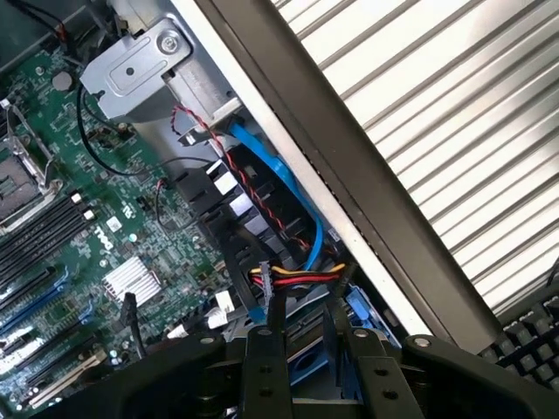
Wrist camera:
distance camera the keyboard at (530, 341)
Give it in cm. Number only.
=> 33.3
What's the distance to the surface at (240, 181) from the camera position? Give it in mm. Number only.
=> 265
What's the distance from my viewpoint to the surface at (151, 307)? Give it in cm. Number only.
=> 35.9
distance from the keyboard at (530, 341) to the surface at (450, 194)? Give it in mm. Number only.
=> 163
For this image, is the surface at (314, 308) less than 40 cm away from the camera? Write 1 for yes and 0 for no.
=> 1
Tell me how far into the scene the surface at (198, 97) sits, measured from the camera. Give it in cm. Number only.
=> 26.5
